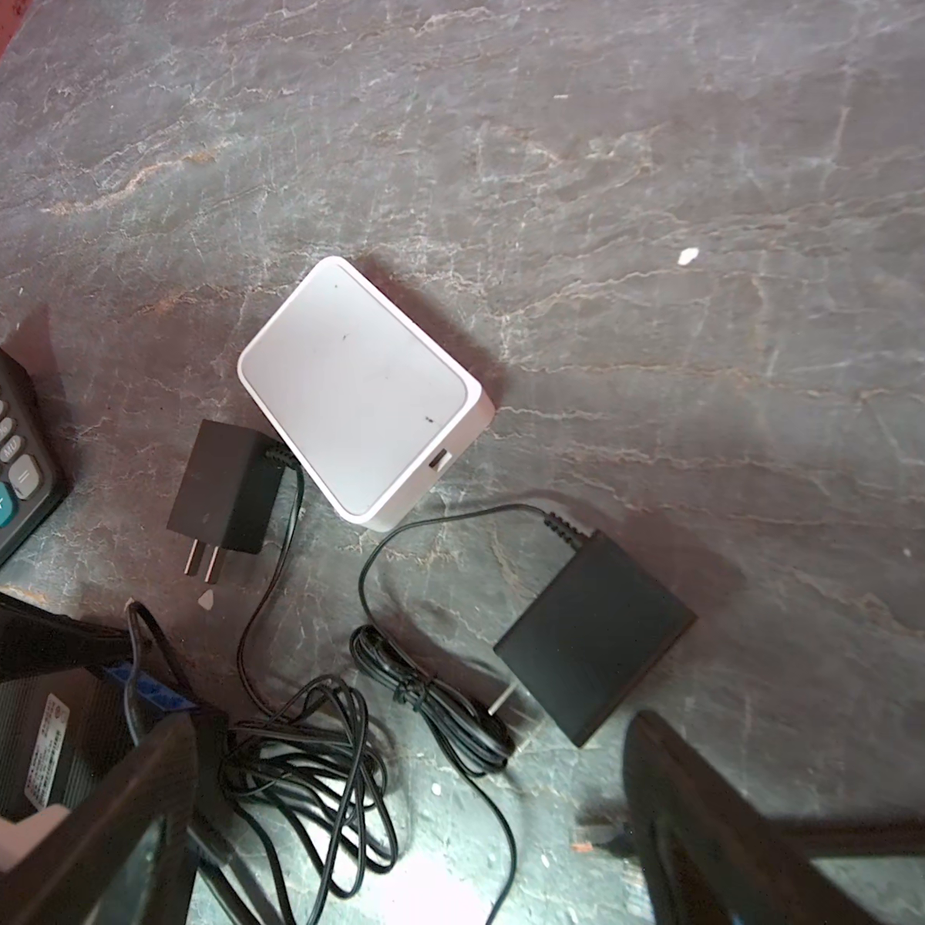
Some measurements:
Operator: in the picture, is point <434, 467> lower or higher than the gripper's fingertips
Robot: Higher
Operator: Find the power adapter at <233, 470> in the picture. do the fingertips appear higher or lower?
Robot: Lower
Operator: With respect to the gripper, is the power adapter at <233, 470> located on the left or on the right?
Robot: Left
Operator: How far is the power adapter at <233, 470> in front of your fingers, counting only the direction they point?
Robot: 5.2 inches
